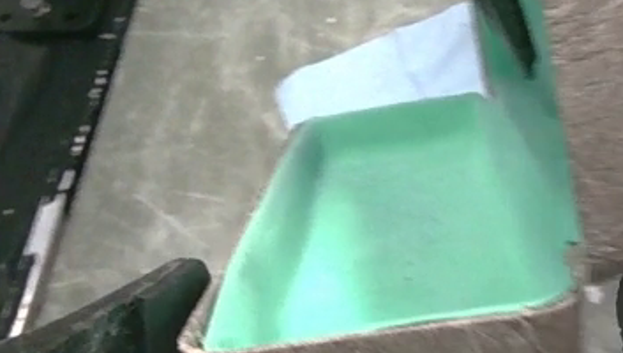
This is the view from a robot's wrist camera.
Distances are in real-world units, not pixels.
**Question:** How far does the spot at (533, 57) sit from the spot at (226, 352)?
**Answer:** 10.1cm.

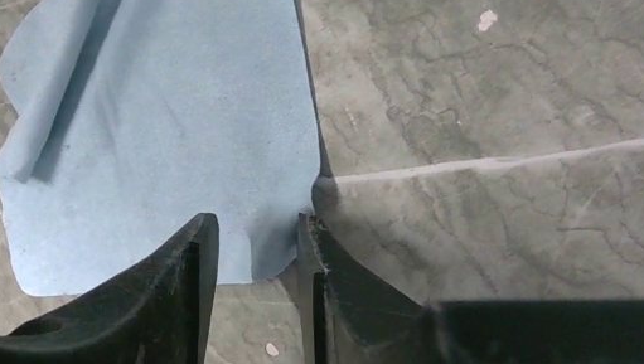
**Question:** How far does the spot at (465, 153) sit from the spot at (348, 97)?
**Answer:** 3.3cm.

